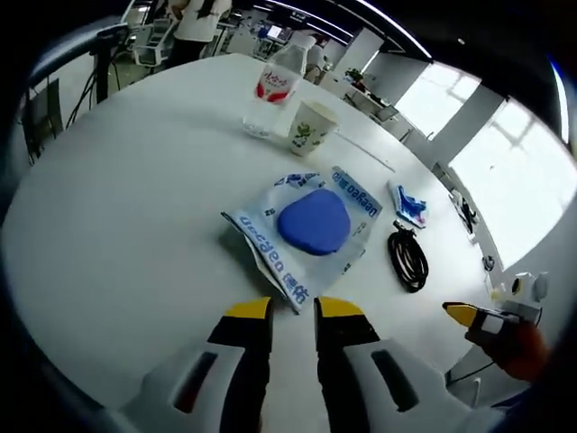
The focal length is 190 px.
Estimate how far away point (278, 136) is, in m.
0.305
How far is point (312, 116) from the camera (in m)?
0.239
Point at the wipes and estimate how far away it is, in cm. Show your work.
Location: (312, 224)
Endpoints: (277, 180), (346, 271)
Apparent size = sqrt((346 - 277)^2 + (271 - 180)^2) = 114 px
Physical size ≈ 12.7 cm
Depth = focal length * physical size / apparent size = 190 * 12.7 / 114 = 21.2 cm
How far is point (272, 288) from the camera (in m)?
0.156
